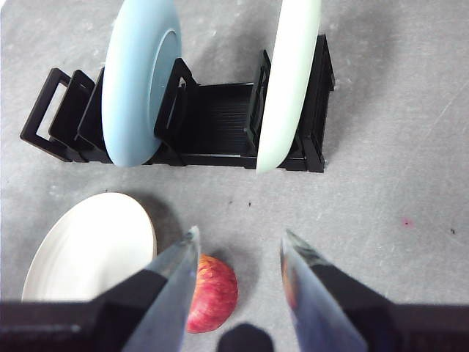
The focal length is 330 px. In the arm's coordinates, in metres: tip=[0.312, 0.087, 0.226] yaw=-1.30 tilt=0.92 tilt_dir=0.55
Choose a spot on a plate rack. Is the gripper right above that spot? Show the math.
Plate rack: pixel (213, 121)
Going straight down, the gripper lands at: (314, 307)
Error right in the image ≈ -0.110 m
Error up in the image ≈ 0.233 m
Image right, in the arm's axes = (cos(yaw), sin(yaw)) = (cos(-1.30), sin(-1.30)) = (0.267, -0.964)
Image up, in the arm's axes = (-sin(yaw), cos(yaw)) = (0.964, 0.267)
Move = error right · image right + error up · image up = -0.110 · (0.267, -0.964) + 0.233 · (0.964, 0.267) = (0.195, 0.168) m
Target = tip + move = (0.312, 0.087) + (0.195, 0.168) = (0.507, 0.255) m
Distance to move = √(0.195² + 0.168²) = 0.257 m
Lined up (within 0.02 m)? 0.257 ≥ 0.02, so no
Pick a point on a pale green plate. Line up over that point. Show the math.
Pale green plate: pixel (287, 81)
Going straight down, the gripper lands at: (314, 307)
Error right in the image ≈ 0.017 m, after correcting for the viewing angle (in raw pixels, the point is left of the landing spot)
Error up in the image ≈ 0.123 m
Image right, in the arm's axes = (cos(yaw), sin(yaw)) = (cos(-1.30), sin(-1.30)) = (0.267, -0.964)
Image up, in the arm's axes = (-sin(yaw), cos(yaw)) = (0.964, 0.267)
Move = error right · image right + error up · image up = 0.017 · (0.267, -0.964) + 0.123 · (0.964, 0.267) = (0.123, 0.016) m
Target = tip + move = (0.312, 0.087) + (0.123, 0.016) = (0.435, 0.103) m
Distance to move = √(0.123² + 0.016²) = 0.124 m
Lined up before moving (within 0.02 m)? 0.124 ≥ 0.02, so no
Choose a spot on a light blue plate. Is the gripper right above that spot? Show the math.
Light blue plate: pixel (139, 81)
Going straight down, the gripper lands at: (314, 307)
Error right in the image ≈ -0.116 m
Error up in the image ≈ 0.172 m
Image right, in the arm's axes = (cos(yaw), sin(yaw)) = (cos(-1.30), sin(-1.30)) = (0.267, -0.964)
Image up, in the arm's axes = (-sin(yaw), cos(yaw)) = (0.964, 0.267)
Move = error right · image right + error up · image up = -0.116 · (0.267, -0.964) + 0.172 · (0.964, 0.267) = (0.135, 0.158) m
Target = tip + move = (0.312, 0.087) + (0.135, 0.158) = (0.447, 0.245) m
Distance to move = √(0.135² + 0.158²) = 0.208 m
Lined up (within 0.02 m)? 0.208 ≥ 0.02, so no
